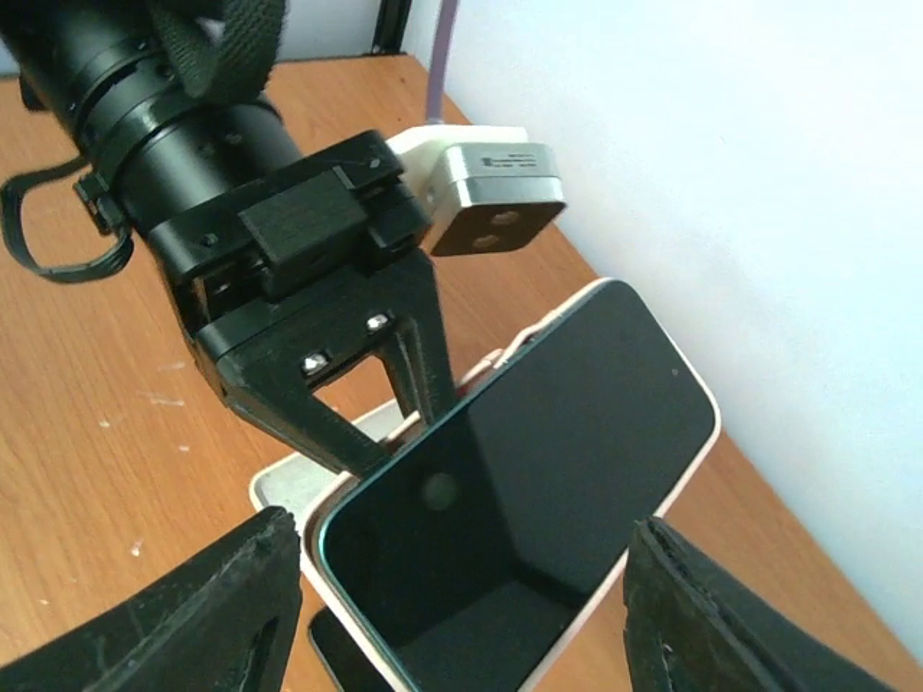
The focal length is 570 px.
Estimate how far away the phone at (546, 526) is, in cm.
17.4
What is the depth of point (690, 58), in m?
0.479
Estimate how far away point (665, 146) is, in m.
0.523
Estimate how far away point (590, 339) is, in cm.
19.6
